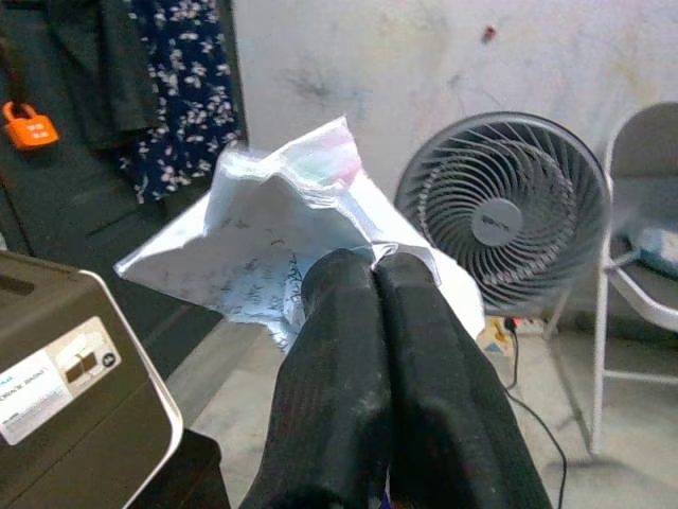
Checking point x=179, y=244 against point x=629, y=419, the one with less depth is point x=179, y=244.
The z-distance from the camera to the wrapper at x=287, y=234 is 10.4 centimeters.
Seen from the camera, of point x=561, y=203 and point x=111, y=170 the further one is point x=111, y=170.
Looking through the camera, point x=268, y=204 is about 9.7 centimeters away.
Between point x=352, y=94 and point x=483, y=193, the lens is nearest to point x=483, y=193.
